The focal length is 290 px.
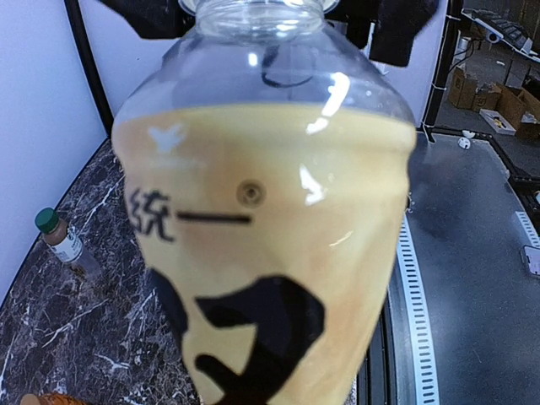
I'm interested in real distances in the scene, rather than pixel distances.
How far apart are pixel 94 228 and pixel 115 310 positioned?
0.725 ft

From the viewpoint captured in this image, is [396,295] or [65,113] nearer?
[396,295]

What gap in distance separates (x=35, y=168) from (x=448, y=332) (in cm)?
93.8

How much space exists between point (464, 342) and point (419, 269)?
0.16 metres

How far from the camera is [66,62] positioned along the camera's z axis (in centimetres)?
62.3

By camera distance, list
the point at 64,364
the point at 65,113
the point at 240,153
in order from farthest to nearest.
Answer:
the point at 65,113 > the point at 64,364 > the point at 240,153

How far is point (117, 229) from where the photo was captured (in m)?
0.56

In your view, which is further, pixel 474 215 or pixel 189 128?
pixel 474 215

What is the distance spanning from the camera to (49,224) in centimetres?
36.2

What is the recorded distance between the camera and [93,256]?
0.48 meters

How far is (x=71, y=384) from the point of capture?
0.33m

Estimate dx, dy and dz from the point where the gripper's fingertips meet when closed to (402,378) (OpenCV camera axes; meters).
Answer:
(0.036, -0.006, -0.030)

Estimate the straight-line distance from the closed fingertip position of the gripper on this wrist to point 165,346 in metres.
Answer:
0.37

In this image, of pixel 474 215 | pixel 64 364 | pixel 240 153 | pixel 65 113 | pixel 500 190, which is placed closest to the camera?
pixel 240 153

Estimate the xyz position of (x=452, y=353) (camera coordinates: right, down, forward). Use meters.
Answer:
(0.296, 0.235, 0.343)

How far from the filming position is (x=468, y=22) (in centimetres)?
51.0

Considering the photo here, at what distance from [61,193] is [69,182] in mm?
47

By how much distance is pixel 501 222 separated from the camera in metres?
0.51

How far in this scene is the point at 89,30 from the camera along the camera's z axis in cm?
64.8

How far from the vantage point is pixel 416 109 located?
2.414 feet

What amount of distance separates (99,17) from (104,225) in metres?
0.60

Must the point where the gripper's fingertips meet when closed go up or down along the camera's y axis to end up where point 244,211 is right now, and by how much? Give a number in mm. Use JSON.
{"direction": "up", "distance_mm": 53}

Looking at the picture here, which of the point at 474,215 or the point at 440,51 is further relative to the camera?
the point at 440,51

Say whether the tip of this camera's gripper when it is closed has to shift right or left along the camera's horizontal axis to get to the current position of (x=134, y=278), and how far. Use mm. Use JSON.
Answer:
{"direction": "left", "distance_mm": 236}

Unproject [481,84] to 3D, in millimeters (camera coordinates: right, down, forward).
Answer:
(2432, -1320, 2399)

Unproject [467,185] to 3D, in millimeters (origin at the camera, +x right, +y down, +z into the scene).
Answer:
(510, -45, 597)

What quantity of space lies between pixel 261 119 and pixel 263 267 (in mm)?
26
